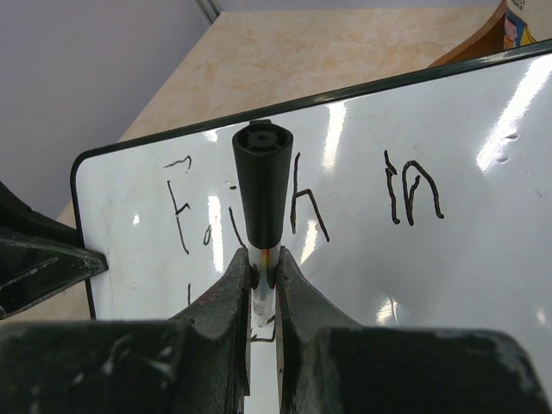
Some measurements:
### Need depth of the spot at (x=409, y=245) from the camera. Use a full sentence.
The range from the camera to the spot at (x=409, y=245) is 17.2 cm.

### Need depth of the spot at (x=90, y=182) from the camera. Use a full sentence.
The range from the camera to the spot at (x=90, y=182) is 26.7 cm.

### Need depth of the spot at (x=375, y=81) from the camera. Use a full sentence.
The range from the camera to the spot at (x=375, y=81) is 17.2 cm.

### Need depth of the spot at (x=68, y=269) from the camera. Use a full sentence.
The range from the camera to the spot at (x=68, y=269) is 26.4 cm.

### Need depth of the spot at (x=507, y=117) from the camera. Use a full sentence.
The range from the camera to the spot at (x=507, y=117) is 15.0 cm.

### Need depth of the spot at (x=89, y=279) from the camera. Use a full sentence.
The range from the camera to the spot at (x=89, y=279) is 28.0 cm.

